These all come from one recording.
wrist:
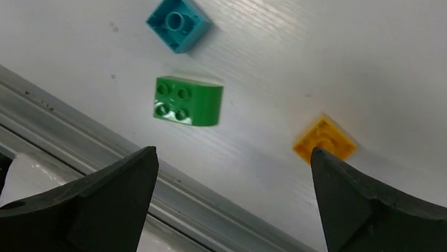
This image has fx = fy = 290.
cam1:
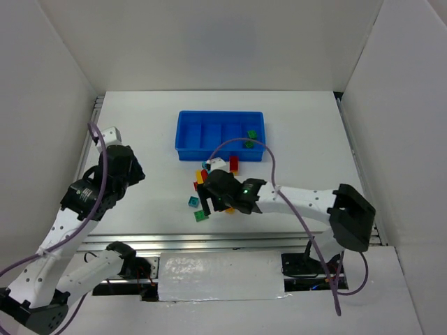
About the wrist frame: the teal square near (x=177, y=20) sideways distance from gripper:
43 mm left.
